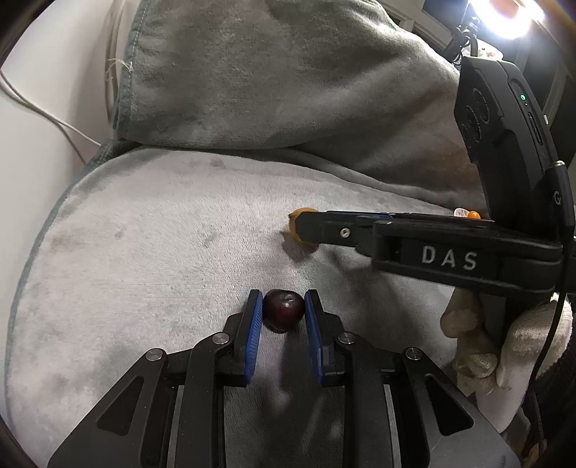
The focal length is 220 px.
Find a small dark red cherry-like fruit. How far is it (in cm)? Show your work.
Pixel: (283, 310)
Edge pixels: (284, 289), (284, 333)
Span in pixels = 333 − 289 = 44 px
Real span ≈ 2.5 cm
Distance from the camera = focal length × real span / span in pixels = 220 × 2.5 / 44 = 12.5 cm
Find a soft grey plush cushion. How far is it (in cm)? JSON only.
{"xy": [144, 234], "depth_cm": 13.2}
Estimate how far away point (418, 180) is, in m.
0.275
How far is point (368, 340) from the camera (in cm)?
12.8
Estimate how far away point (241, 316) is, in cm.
9.9
